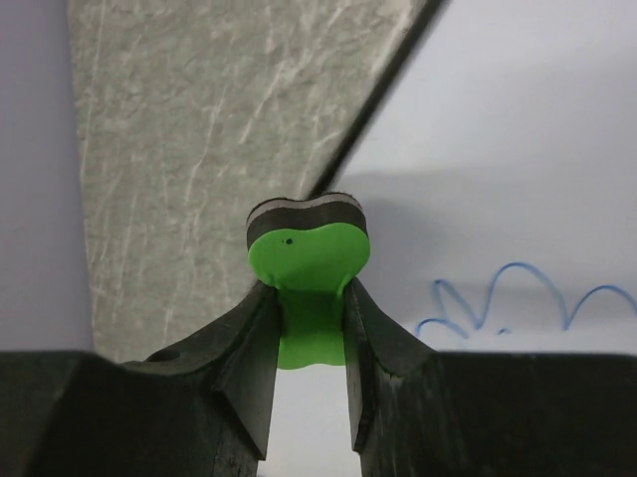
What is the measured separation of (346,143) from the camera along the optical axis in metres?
0.31

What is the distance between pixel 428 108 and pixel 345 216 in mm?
184

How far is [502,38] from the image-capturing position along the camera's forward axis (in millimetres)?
239

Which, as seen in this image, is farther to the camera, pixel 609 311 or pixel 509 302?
pixel 509 302

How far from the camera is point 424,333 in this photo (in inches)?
11.32

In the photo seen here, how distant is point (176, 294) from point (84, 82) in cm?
31.1

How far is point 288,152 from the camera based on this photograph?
33.8 cm

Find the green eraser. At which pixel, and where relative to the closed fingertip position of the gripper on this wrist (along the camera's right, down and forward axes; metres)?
[310, 266], offset (0.000, -0.009, -0.027)

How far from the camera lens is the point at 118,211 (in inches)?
19.41

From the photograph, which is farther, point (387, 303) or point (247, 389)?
point (387, 303)

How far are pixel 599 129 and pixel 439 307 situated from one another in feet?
0.48

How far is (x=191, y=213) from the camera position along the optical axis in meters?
0.42

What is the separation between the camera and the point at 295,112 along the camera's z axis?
0.33m

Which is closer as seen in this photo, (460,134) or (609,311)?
(609,311)

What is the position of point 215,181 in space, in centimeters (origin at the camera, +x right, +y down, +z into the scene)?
(-11.1, -5.5, 39.1)

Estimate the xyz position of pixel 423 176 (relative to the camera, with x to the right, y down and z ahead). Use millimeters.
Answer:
(68, -42, 275)

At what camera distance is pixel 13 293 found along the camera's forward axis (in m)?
0.51

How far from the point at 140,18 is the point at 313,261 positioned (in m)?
0.44
